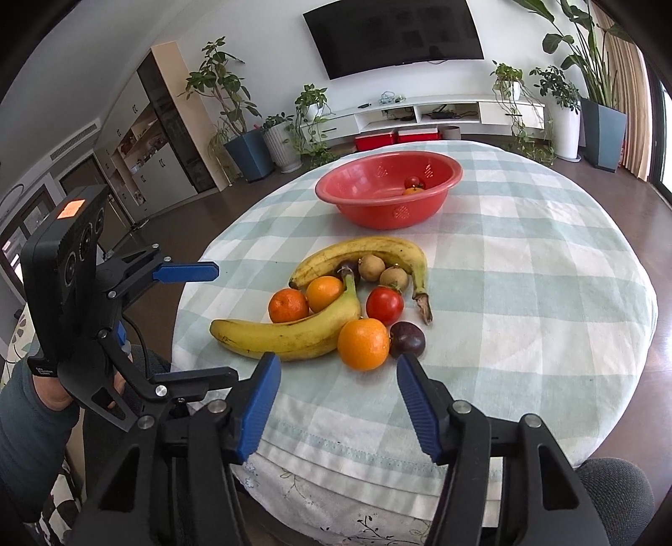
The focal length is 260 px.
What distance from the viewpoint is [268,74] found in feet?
5.76

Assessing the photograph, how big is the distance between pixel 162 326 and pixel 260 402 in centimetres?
165.1

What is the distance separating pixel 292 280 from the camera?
10.19 inches

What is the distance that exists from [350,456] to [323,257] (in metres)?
0.19

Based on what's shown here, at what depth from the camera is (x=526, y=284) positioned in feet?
0.63

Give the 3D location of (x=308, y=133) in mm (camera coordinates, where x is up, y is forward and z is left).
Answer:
(1374, 1931, 253)

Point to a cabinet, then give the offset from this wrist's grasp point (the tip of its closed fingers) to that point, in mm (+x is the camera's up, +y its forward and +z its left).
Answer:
(164, 138), offset (2174, 2385, 2422)

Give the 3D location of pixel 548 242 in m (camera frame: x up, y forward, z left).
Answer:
(0.055, 0.210, -0.235)

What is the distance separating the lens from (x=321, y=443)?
0.15m

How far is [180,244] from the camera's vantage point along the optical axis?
6.708ft

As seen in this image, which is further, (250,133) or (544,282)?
(250,133)

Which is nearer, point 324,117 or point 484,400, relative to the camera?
point 484,400

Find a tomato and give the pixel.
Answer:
[413,182]

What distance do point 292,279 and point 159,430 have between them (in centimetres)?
20.8

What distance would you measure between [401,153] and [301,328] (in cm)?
31.8

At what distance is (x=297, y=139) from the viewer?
2016 millimetres

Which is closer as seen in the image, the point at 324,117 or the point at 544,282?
the point at 544,282

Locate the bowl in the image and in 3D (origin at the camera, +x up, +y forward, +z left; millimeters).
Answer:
(380, 218), at (81, 275, -48)

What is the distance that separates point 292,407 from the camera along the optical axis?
181mm

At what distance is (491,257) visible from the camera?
8.94 inches
